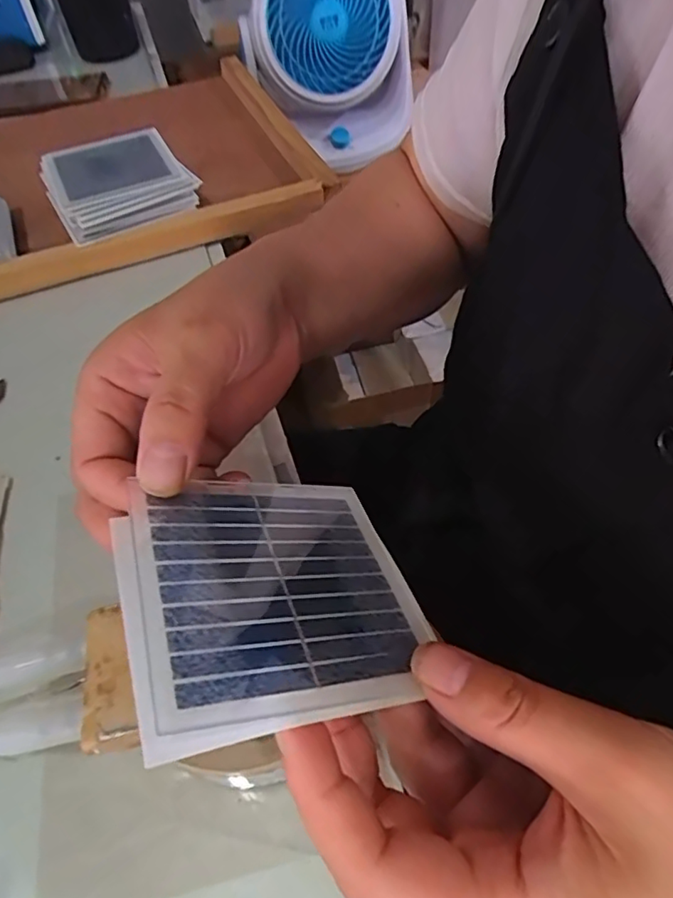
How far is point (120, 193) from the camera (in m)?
0.435
